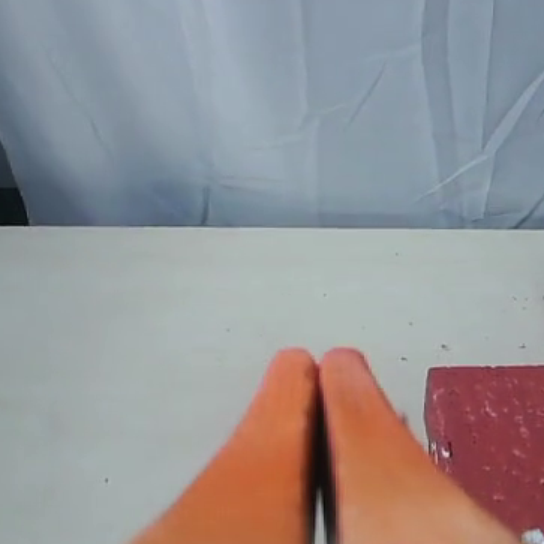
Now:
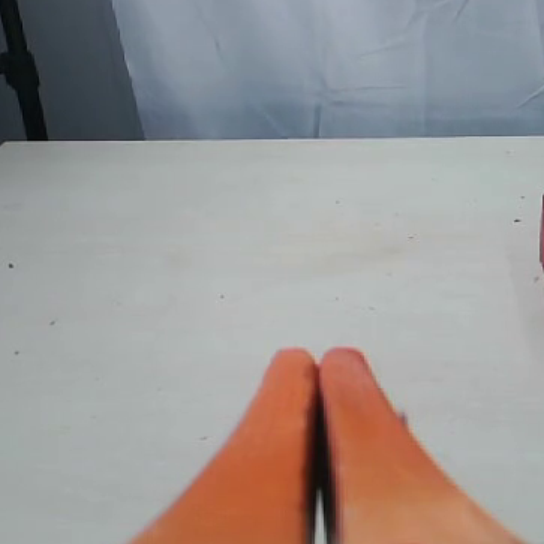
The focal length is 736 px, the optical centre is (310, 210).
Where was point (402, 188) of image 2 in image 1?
[292, 308]
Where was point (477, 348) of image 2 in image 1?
out of view
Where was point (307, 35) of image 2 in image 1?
[197, 124]
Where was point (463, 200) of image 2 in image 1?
[352, 328]
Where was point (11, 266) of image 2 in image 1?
out of view
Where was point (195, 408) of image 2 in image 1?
out of view
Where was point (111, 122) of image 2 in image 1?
out of view
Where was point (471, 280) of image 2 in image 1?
hidden
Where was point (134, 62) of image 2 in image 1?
[4, 136]
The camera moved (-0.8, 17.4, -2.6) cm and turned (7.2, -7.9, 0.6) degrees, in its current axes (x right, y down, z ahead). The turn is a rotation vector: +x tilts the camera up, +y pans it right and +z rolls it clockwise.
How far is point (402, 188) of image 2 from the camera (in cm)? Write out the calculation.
Match in image 1: (292, 308)
Lens distortion: small
Without the rotation = (292, 308) rotated by (-7.2, 7.9, -0.6) degrees = (396, 405)
Disparity in y = 405 - 188 = 217 px
Pixels from centre = 405 - 210 = 195 px
Depth = (focal length × move down - pixels from centre × move ahead) / disparity = (736 × 17.4 - 195 × (-2.6)) / 217 = (12806.4 - (-507)) / 217 = 13313.4 / 217 = 61.4 cm
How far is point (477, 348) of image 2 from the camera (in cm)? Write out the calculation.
Match in image 1: out of view, so can't triangulate
Depth ≈ 42.4 cm
